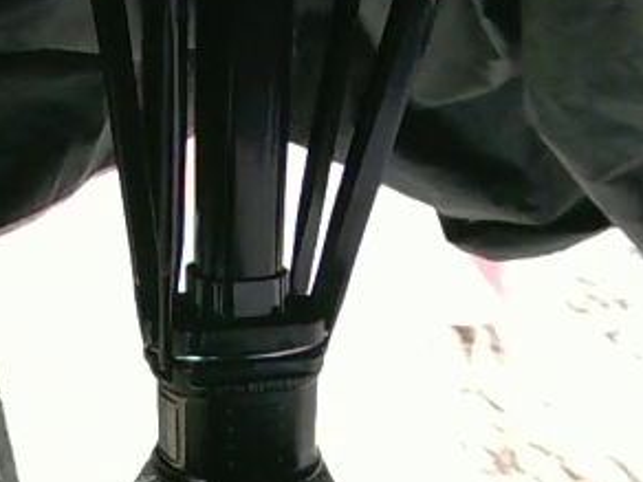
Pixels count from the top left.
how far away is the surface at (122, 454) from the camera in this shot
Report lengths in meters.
0.543 meters.
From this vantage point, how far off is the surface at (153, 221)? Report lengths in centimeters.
9.6 centimeters.
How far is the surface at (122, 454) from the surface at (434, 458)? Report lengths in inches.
8.1 inches.
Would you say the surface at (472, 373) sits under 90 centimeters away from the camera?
Yes.
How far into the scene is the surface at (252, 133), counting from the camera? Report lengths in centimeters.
9.1 centimeters.
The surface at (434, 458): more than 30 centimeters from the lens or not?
Yes.
